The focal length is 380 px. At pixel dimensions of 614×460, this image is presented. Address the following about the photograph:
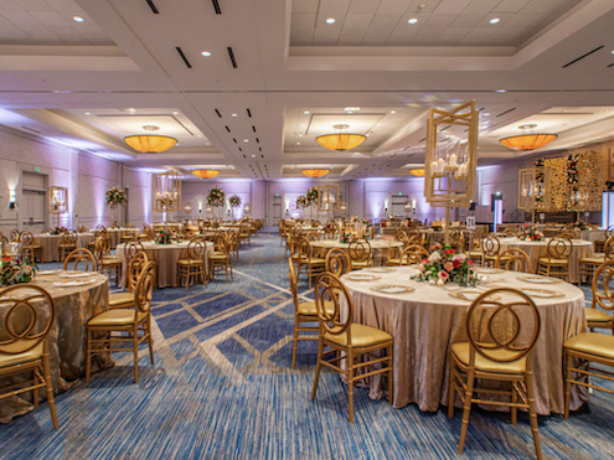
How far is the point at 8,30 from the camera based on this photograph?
19.9ft

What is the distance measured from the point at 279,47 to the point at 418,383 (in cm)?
469

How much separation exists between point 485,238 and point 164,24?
695 centimetres

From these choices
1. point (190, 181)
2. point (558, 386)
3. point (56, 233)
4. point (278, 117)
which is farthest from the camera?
point (190, 181)

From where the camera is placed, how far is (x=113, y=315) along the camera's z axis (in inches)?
132

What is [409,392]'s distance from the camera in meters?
2.73

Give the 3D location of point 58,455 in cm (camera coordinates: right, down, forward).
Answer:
(-145, 133, 231)

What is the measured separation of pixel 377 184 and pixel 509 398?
24954 mm

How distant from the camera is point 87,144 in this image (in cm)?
1358

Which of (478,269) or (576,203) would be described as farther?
(576,203)

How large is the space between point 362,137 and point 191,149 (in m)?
8.54

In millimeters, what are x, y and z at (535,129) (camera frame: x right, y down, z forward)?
(7804, -3430, 12334)

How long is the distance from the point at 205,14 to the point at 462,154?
3.38m

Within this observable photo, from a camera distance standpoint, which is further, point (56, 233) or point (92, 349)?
point (56, 233)

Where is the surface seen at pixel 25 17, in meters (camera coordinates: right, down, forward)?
(-3.98, -3.01, 5.60)

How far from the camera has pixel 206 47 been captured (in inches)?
212

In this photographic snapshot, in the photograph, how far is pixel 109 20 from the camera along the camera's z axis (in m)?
4.69

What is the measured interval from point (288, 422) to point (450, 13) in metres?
5.43

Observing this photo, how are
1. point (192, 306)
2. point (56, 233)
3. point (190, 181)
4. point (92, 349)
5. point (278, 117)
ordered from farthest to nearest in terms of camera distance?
point (190, 181), point (56, 233), point (278, 117), point (192, 306), point (92, 349)

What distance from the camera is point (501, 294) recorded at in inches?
108

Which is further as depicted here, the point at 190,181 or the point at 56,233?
the point at 190,181

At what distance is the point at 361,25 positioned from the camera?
5506mm

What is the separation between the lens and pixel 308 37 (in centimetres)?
591
